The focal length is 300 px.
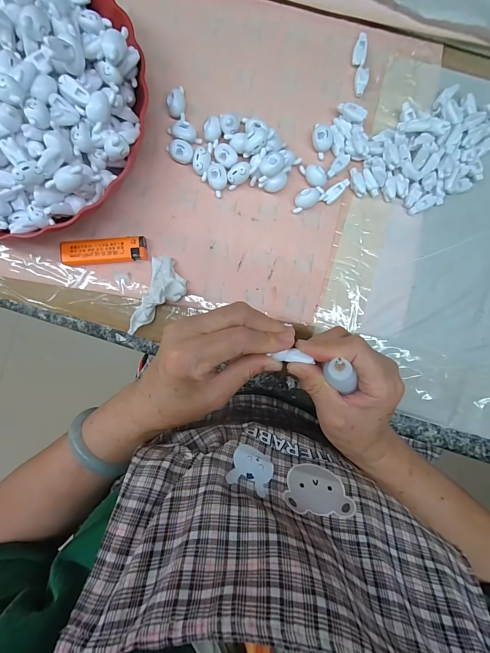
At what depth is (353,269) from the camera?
305 mm

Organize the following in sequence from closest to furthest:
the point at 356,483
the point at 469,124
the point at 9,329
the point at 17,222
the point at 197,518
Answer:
1. the point at 197,518
2. the point at 356,483
3. the point at 17,222
4. the point at 469,124
5. the point at 9,329

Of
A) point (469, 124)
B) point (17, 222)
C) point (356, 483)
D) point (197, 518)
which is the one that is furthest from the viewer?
point (469, 124)

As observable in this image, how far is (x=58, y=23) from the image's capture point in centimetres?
23.2

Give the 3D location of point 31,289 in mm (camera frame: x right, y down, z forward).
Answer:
(-216, -37, 303)

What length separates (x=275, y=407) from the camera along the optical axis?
0.376 metres

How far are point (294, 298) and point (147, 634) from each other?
25.8cm

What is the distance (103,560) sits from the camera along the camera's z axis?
0.168 m

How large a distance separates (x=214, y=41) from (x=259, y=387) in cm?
35.8

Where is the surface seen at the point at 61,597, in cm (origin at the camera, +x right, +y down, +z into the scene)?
(-9.4, 14.0, 15.4)

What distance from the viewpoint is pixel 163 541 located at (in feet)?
0.567

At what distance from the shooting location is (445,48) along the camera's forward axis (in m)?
0.307

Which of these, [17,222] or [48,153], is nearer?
[48,153]

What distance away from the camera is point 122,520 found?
18.0 centimetres

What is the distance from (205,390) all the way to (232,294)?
0.122 m

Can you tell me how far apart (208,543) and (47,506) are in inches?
6.35

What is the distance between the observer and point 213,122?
0.945 feet

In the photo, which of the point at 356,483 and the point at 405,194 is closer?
the point at 356,483

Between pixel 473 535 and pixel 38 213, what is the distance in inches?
18.86

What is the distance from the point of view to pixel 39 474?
25.1 cm

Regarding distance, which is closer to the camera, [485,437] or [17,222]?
[17,222]

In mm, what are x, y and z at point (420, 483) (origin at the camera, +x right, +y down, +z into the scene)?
(154, 138, 261)

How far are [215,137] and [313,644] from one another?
0.367 m
